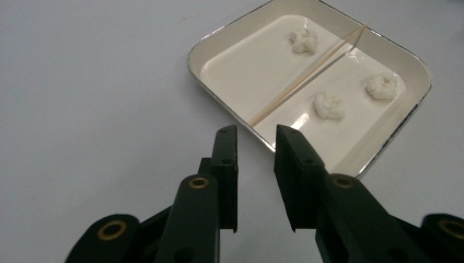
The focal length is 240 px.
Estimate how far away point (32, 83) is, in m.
0.186
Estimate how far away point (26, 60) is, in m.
0.198
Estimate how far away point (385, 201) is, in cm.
15.1
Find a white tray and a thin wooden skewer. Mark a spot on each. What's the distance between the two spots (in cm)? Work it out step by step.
White tray: pixel (245, 65), depth ≈ 20.2 cm
Thin wooden skewer: pixel (290, 90), depth ≈ 19.0 cm
Gap across the image ≈ 4.2 cm
Depth gap = 20.2 - 19.0 = 1.2 cm
Distance = √(gap across the image² + depth gap²) = √(4.2² + 1.2²) = 4.4 cm
